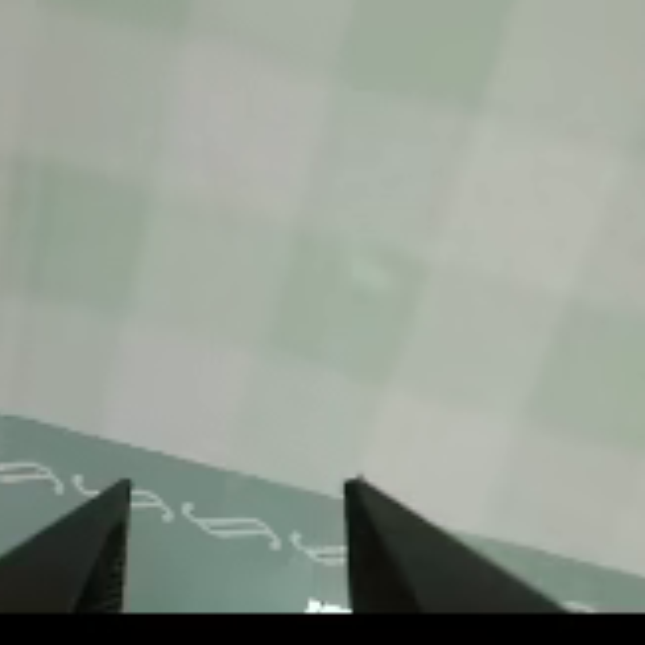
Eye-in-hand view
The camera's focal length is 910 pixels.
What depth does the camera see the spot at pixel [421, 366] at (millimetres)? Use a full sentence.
The spot at pixel [421, 366] lies at roughly 267 mm from the camera.
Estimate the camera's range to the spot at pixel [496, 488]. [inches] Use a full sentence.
The spot at pixel [496, 488] has a depth from the camera of 11.0 in.
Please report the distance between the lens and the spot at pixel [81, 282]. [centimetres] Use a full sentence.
The camera is separated from the spot at pixel [81, 282] by 25.8 cm.
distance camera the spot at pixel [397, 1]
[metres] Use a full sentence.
From where the picture was taken, the spot at pixel [397, 1] is about 0.236 m away.
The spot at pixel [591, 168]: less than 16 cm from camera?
no
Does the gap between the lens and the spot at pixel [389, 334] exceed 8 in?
yes
